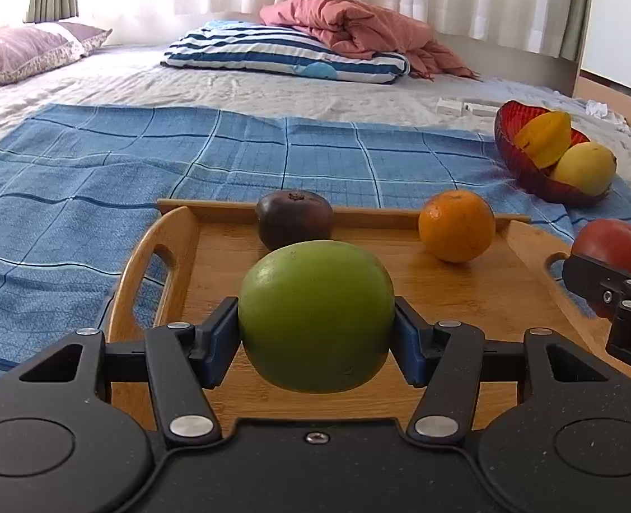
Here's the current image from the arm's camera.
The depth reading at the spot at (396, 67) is 1.042 metres.
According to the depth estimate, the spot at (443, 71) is 1.395 metres from the camera.
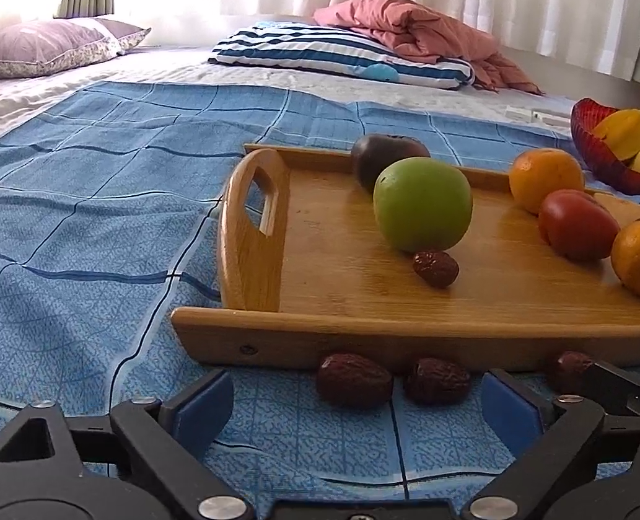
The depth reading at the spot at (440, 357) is 0.188 metres.
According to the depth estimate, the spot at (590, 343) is 0.190 metres from the camera.
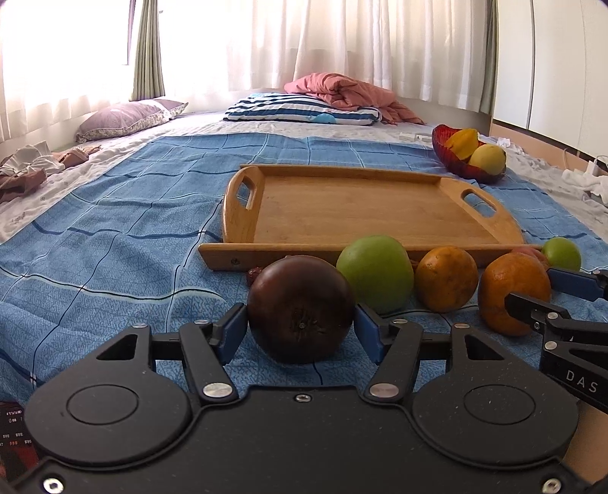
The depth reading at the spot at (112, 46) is 1.071 metres.
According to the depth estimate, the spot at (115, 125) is 1.004 metres from the camera.
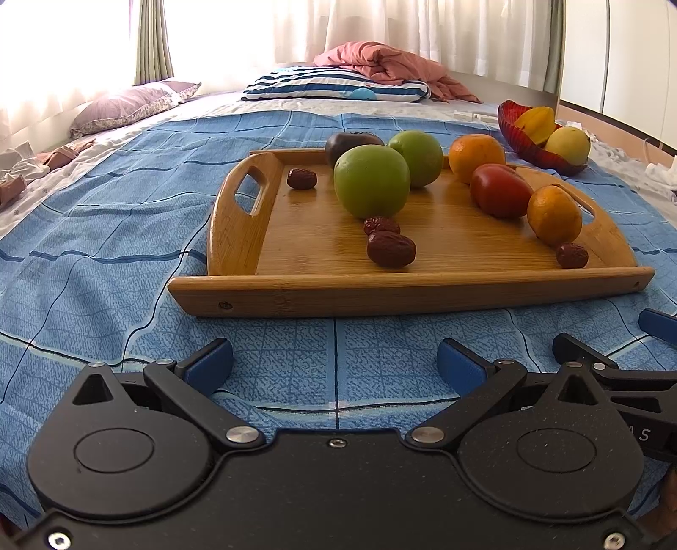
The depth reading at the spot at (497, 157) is 0.294 metres.
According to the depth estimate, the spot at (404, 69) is 0.990 metres from the camera.
